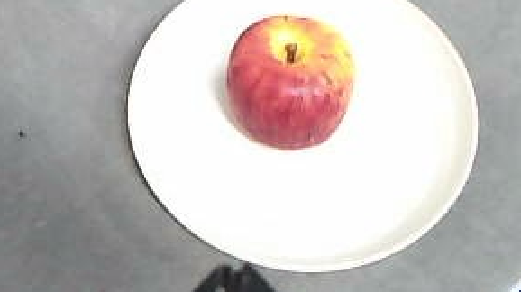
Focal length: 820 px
In a largest-first ranking, would it be wrong to place the apple ahead of the plate near x=341, y=202?
Answer: yes
Would it be wrong to call the plate near x=341, y=202 the smaller one compared with the apple?
Answer: yes
